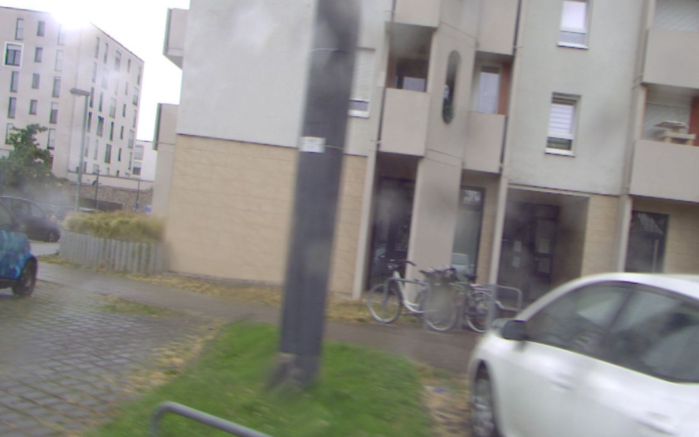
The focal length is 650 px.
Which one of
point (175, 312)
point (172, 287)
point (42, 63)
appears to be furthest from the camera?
point (42, 63)

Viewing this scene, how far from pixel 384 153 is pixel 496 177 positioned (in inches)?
128

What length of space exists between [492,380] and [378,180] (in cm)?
1086

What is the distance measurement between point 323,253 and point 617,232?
1282cm

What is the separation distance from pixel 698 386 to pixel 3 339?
6.88 m

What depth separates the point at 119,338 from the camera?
7.83 m

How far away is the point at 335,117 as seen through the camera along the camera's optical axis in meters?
5.34

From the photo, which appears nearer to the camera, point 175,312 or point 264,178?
point 175,312

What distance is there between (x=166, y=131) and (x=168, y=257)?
17.8 feet

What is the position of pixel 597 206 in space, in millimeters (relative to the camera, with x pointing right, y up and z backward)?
(6355, 310, -16186)

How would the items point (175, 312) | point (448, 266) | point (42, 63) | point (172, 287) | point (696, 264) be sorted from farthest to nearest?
point (42, 63), point (696, 264), point (448, 266), point (172, 287), point (175, 312)

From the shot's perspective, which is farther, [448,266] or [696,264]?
[696,264]

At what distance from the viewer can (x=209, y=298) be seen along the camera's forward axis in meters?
12.1

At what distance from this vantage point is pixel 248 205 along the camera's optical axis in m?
15.1

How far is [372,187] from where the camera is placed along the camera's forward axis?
45.4 ft

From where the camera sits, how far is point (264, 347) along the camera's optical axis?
7.30 meters

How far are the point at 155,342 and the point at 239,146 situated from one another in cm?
793

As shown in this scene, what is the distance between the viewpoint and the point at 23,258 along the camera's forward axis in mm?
10020

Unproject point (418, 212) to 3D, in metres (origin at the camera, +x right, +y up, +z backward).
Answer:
(1.48, 0.13, -13.83)

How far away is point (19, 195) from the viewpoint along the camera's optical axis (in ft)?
147

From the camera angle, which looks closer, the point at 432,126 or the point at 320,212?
the point at 320,212

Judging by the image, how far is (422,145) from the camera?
1374 cm

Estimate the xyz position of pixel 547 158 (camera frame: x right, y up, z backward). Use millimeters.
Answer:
(5068, 1472, -16297)
